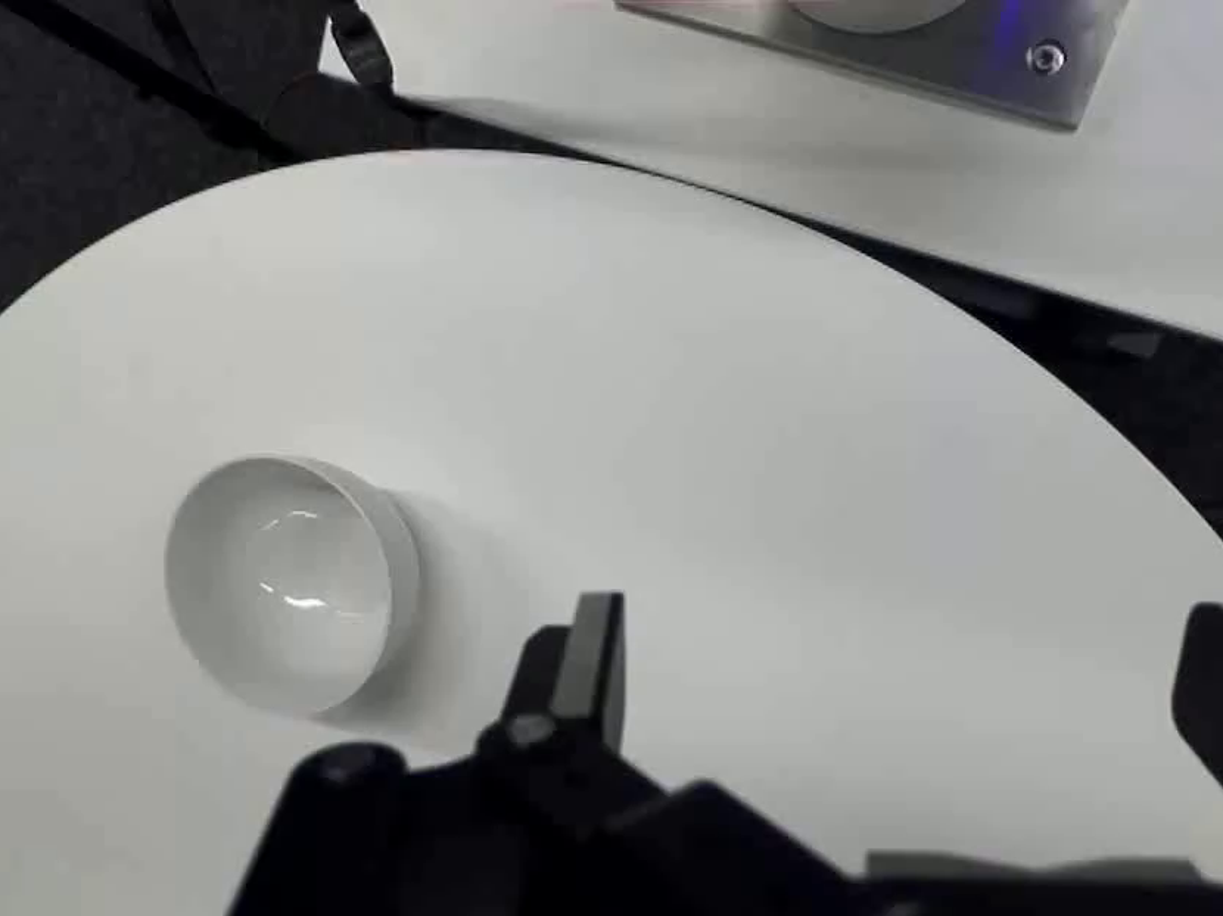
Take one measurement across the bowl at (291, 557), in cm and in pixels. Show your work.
Real span ≈ 15.3 cm
Edges: (166, 553), (413, 615)
Span in the image = sqrt((413 - 166)^2 + (615 - 553)^2) = 255 px
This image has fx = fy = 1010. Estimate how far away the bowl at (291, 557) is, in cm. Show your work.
Distance from the camera = focal length * real span / span in the image = 1010 * 15.3 / 255 = 60.6 cm
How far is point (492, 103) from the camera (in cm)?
57.6
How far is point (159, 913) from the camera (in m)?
0.750
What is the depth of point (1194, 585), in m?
0.518
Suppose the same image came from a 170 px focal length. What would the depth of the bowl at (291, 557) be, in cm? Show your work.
Distance from the camera = focal length * real span / span in the image = 170 * 15.3 / 255 = 10.2 cm
